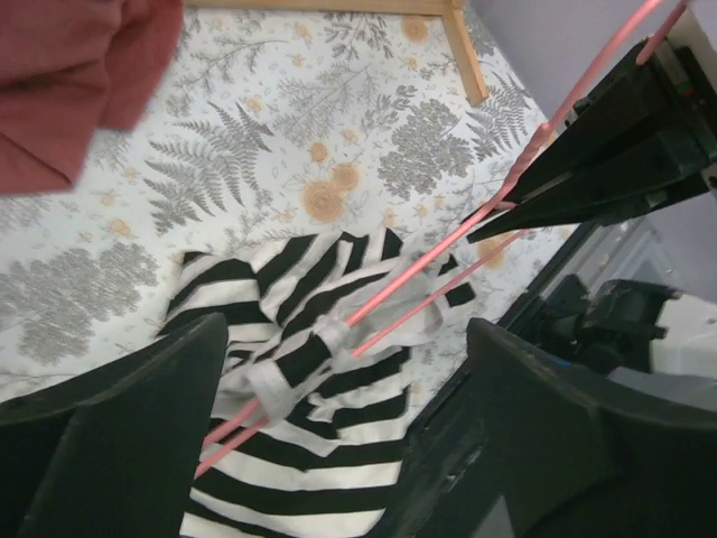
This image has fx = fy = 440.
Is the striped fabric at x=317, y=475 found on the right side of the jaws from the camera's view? no
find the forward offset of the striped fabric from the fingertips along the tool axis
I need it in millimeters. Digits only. 27
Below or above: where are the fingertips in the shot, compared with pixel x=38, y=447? above
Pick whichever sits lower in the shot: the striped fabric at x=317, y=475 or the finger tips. the striped fabric at x=317, y=475
